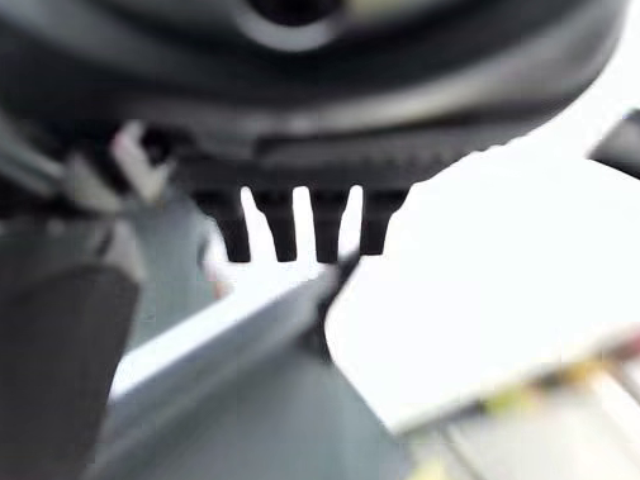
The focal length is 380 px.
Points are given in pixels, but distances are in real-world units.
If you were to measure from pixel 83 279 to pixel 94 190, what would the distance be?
0.052 feet

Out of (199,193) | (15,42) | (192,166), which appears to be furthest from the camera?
(199,193)

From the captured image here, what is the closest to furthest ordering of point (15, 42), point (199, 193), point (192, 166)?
point (15, 42) → point (192, 166) → point (199, 193)

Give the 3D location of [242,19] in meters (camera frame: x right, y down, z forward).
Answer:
(-0.009, -0.027, 0.049)

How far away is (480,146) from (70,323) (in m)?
0.077

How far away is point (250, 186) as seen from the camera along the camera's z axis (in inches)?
3.29

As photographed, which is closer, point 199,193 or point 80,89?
point 80,89

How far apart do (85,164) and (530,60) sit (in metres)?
0.069

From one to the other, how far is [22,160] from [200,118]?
1.20 inches

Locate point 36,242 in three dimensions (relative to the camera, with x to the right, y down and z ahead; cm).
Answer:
(-4.5, 0.1, 6.1)

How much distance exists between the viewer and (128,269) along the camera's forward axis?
0.074 metres

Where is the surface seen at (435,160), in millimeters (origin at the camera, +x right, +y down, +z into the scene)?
(21, -14, 71)

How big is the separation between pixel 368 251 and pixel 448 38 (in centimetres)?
8.2

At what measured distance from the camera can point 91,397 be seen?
7.4 centimetres

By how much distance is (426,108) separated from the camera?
5.7cm

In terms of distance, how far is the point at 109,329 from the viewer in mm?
73

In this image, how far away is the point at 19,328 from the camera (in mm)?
59

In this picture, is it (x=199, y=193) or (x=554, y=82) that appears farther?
(x=199, y=193)

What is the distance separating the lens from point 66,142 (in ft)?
0.203

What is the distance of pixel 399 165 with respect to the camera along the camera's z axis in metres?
0.073

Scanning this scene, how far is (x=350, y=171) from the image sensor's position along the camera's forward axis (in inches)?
3.04

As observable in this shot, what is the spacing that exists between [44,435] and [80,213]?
0.136ft
